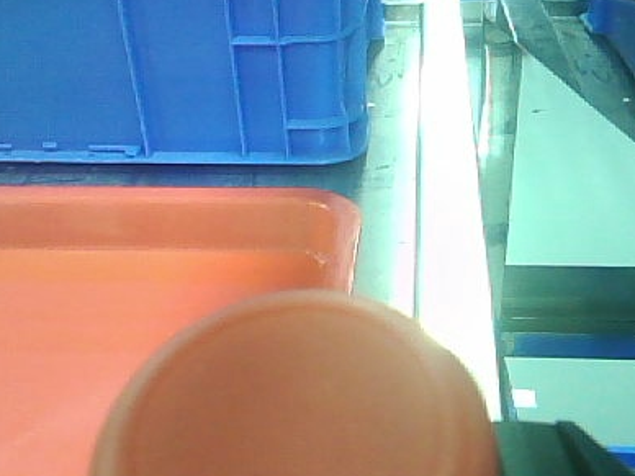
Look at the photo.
Prompt: From this vantage point, how far off is the spot at (156, 413)?
Response: The camera sees the spot at (156, 413) at a depth of 79 millimetres.

Prompt: The spot at (467, 293) from the spot at (156, 413), distance?
Response: The distance from the spot at (467, 293) to the spot at (156, 413) is 299 millimetres.

Prompt: Give me the depth of the spot at (254, 121).
Response: The camera depth at the spot at (254, 121) is 519 millimetres.

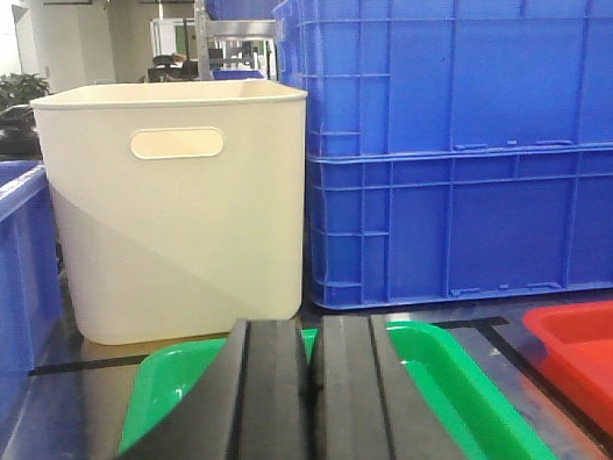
Prompt: From this vantage point, how far off is the spot at (191, 228)?
Response: The camera sees the spot at (191, 228) at a depth of 518 millimetres.

Prompt: The spot at (30, 264) from the spot at (465, 259), distance?
Response: The distance from the spot at (30, 264) to the spot at (465, 259) is 422 millimetres.

Prompt: Give me the depth of the spot at (465, 259).
Response: The camera depth at the spot at (465, 259) is 612 millimetres.

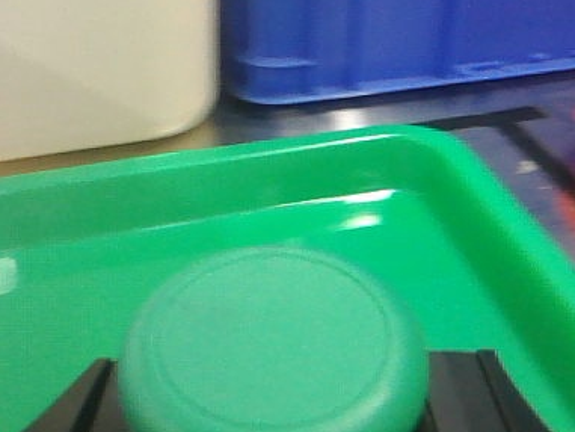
Prompt: From this vantage point, how far off is the spot at (11, 191)?
Response: The camera sees the spot at (11, 191) at a depth of 350 millimetres.

Prompt: The spot at (424, 423) from the spot at (338, 194), distance?
Response: The distance from the spot at (424, 423) to the spot at (338, 194) is 298 millimetres.

Prompt: Give me the depth of the spot at (362, 429).
Response: The camera depth at the spot at (362, 429) is 77 millimetres.

